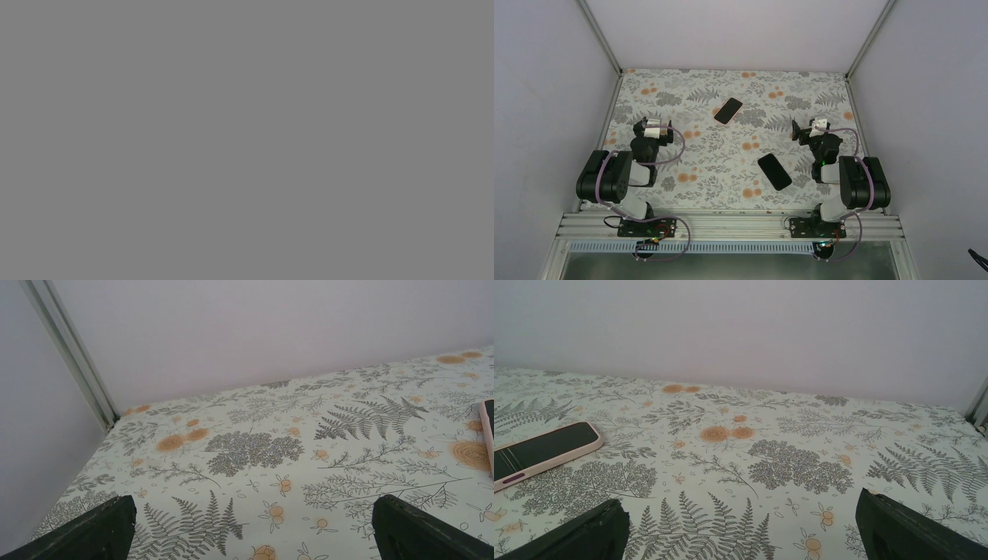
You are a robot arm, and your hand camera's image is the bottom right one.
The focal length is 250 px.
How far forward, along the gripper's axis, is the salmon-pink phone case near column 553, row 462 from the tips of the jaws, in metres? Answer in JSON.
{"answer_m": 0.172}

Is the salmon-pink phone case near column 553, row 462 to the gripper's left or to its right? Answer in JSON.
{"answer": "left"}

